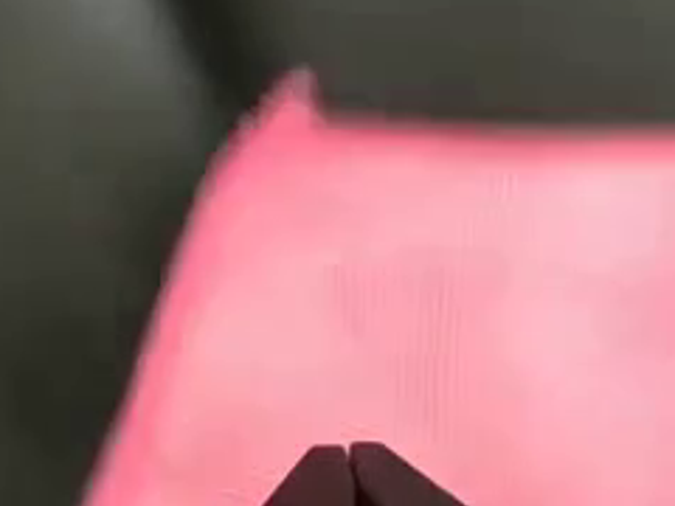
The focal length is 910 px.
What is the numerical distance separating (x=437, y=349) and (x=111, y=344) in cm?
6.3

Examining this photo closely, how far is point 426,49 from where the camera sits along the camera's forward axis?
0.721 ft

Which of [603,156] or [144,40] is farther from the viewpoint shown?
[144,40]

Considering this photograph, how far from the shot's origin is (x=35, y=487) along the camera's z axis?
0.156m

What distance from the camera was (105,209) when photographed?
201 millimetres

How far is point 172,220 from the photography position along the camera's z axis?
0.195 m

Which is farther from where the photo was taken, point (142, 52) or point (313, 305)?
point (142, 52)

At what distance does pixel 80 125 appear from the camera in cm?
22.3

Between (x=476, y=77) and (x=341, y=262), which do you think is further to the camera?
(x=476, y=77)

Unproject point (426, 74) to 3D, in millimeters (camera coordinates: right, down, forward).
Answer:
(19, -40, 214)

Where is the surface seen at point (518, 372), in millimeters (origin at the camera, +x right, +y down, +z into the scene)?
(30, 20, 155)

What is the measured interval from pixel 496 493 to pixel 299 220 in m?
0.068

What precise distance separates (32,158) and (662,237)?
0.141m

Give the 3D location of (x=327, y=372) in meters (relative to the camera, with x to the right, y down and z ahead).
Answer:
(-0.002, 0.021, 0.160)

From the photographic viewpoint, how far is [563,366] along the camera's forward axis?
0.509ft

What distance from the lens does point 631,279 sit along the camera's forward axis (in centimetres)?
16.4

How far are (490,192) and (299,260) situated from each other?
0.039 m

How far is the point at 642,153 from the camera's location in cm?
18.2

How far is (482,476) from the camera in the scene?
0.144 meters

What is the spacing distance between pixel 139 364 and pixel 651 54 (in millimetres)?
127
